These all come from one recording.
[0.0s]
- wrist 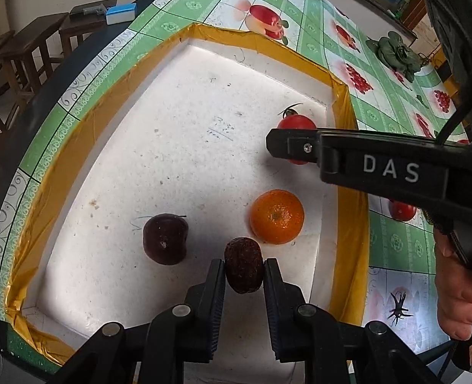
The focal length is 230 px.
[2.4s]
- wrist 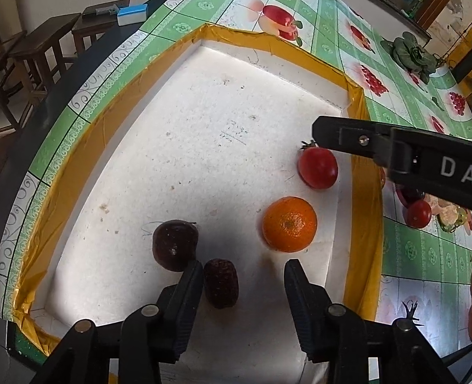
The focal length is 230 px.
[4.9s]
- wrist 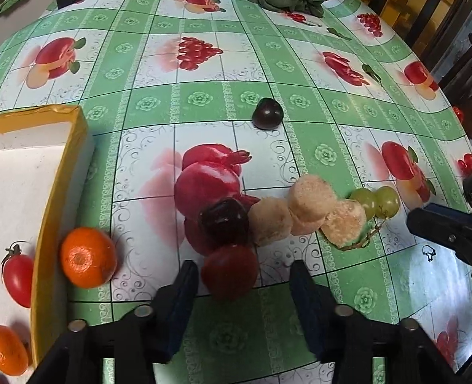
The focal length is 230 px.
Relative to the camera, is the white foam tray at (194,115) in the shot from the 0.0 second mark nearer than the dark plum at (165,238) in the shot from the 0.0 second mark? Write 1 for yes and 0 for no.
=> 0
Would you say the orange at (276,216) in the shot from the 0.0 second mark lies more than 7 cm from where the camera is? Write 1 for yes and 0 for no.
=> 1
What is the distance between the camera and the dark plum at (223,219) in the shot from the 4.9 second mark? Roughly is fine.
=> around 13 cm
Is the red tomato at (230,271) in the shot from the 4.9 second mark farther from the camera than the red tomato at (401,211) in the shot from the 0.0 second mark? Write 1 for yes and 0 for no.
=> 0
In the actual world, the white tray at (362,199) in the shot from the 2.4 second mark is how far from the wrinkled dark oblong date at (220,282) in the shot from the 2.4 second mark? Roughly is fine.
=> around 12 cm
